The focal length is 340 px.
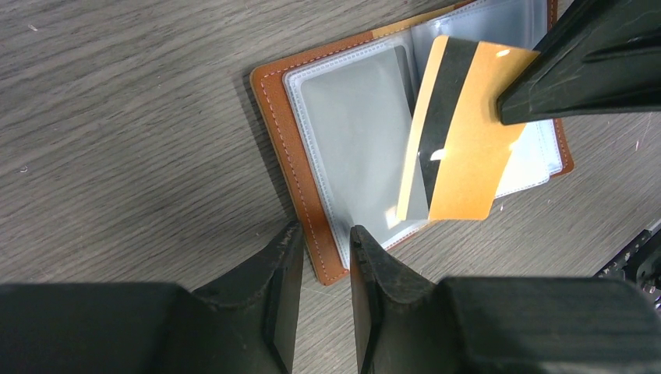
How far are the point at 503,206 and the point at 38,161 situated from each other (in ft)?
0.756

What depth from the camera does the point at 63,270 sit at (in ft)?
0.377

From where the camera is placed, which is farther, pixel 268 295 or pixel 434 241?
pixel 434 241

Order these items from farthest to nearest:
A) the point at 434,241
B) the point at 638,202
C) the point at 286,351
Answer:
the point at 638,202 → the point at 434,241 → the point at 286,351

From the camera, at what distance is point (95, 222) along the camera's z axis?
11.6cm

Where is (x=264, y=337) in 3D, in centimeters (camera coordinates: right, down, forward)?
(-1.2, 2.8, 6.3)

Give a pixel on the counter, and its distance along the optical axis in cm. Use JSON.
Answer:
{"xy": [117, 117], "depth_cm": 11.1}

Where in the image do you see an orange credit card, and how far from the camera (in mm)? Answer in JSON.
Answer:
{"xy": [468, 132], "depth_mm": 156}

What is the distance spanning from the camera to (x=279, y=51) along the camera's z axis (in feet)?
0.425

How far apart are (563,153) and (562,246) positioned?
99 mm

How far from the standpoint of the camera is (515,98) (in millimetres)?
140

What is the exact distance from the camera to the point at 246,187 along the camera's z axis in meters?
0.137

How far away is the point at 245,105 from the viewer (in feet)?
0.422

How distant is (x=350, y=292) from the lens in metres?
0.174

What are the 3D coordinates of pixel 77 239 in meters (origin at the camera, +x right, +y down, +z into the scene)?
(-0.087, 0.017, 0.115)

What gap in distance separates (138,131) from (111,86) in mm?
16

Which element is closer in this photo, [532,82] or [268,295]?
[268,295]

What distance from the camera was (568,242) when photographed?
10.21 inches

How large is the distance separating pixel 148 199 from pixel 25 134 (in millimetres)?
40
